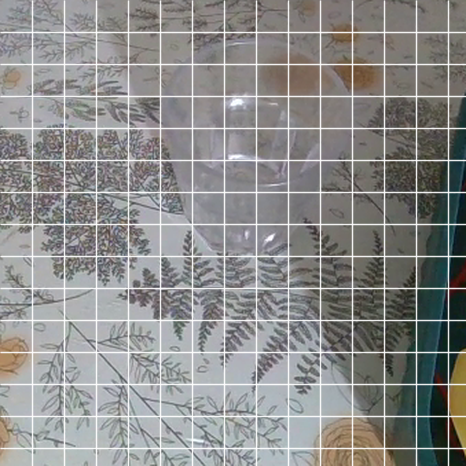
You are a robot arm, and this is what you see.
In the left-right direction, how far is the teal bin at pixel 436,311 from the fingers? Right: 10.1 centimetres.
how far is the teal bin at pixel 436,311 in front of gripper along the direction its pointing 9.7 centimetres.
